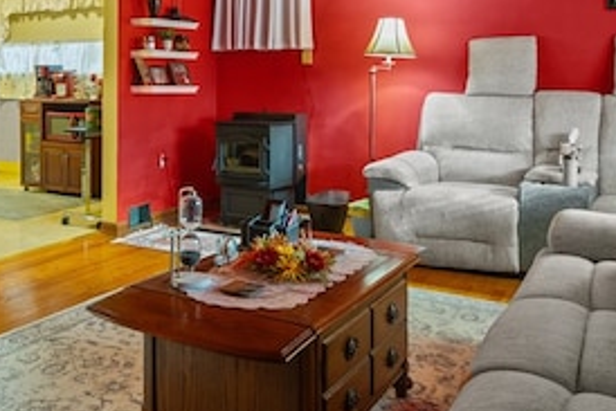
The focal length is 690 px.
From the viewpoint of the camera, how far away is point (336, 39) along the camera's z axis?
552 cm

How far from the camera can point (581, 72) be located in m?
4.92

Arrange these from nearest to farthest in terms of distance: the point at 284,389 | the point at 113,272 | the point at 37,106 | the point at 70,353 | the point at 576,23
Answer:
1. the point at 284,389
2. the point at 70,353
3. the point at 113,272
4. the point at 576,23
5. the point at 37,106

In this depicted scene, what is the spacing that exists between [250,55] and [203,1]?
61 cm

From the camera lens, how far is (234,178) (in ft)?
16.5

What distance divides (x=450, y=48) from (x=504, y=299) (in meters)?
2.07

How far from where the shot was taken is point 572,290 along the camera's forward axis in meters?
2.45

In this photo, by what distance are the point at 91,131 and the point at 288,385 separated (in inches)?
163

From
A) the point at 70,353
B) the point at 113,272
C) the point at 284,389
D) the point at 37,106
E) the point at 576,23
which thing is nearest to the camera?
the point at 284,389

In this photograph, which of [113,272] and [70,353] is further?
[113,272]

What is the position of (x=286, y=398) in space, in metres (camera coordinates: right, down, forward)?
(-0.07, 0.50, 1.97)

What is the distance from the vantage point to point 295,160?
210 inches

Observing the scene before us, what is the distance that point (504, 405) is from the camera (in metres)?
1.59

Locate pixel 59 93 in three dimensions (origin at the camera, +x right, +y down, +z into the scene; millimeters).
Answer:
(-2530, -1127, 6676)

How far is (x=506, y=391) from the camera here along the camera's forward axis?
1.67 metres

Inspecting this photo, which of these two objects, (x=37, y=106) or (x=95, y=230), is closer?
(x=95, y=230)

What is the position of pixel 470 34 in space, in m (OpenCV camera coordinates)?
(1.14, -1.24, 5.11)

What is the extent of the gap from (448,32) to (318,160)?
1.42 m

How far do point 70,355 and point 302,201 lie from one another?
289 cm

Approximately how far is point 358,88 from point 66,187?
289cm

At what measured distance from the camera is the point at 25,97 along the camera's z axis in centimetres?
716

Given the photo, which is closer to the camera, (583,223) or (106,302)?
(106,302)

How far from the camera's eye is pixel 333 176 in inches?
225
